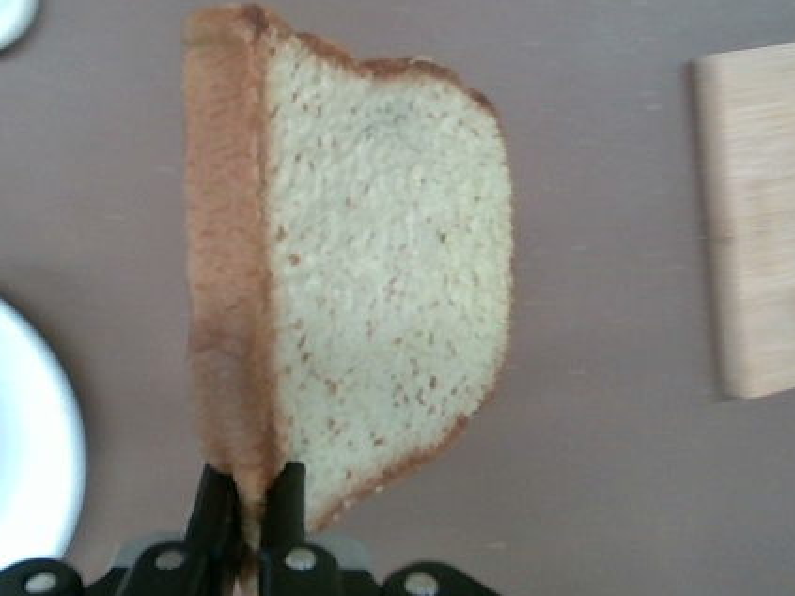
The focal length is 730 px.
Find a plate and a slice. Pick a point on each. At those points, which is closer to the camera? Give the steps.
Plate: at (27, 435), depth ≈ 38.5 cm
Slice: at (352, 234), depth ≈ 15.9 cm
Depths: 15.9 < 38.5
Closer to the camera: slice
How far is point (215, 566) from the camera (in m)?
0.125
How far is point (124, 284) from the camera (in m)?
0.414
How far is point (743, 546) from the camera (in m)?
0.524
